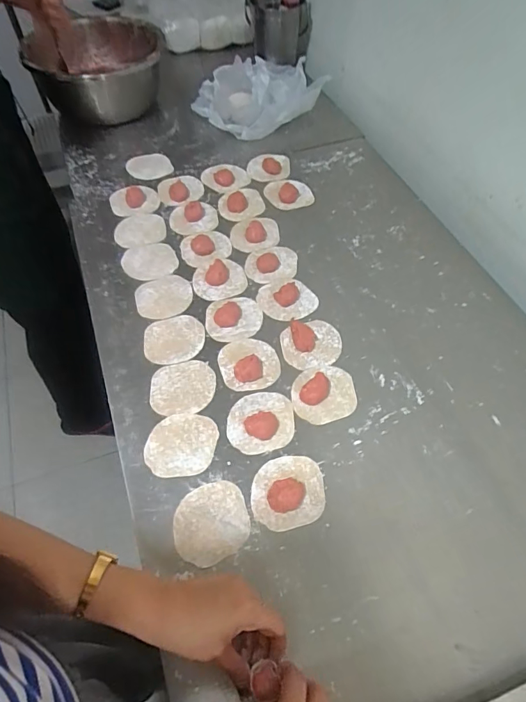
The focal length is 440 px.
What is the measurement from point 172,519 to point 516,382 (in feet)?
1.57

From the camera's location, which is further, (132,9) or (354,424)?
(132,9)

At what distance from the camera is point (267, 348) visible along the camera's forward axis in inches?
24.64

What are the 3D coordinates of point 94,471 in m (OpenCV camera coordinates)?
(-0.518, 0.369, 1.353)

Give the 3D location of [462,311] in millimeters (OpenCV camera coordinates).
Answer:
(301, -59, 664)

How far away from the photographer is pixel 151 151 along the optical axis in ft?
2.98

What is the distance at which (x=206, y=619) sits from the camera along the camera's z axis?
1.218ft

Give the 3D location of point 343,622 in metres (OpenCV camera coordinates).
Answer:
(0.080, 0.269, 0.438)

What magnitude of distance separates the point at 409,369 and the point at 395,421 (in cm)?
8.3

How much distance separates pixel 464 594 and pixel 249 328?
16.19 inches

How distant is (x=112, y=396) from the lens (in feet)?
1.91

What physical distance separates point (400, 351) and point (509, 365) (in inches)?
5.83

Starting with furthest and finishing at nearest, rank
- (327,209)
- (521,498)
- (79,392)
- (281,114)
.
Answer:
(79,392) > (281,114) > (327,209) > (521,498)

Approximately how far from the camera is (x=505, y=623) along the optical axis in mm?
440

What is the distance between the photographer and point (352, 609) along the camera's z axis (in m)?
0.45

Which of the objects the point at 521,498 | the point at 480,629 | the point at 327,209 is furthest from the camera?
the point at 327,209

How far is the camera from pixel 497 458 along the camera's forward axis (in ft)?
1.76

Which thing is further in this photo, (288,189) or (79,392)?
(79,392)

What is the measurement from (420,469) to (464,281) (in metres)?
0.33

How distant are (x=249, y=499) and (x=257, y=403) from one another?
12.5 cm

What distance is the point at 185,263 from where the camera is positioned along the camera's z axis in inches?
28.51

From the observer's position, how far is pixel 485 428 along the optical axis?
0.56m

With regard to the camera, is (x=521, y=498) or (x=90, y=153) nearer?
(x=521, y=498)
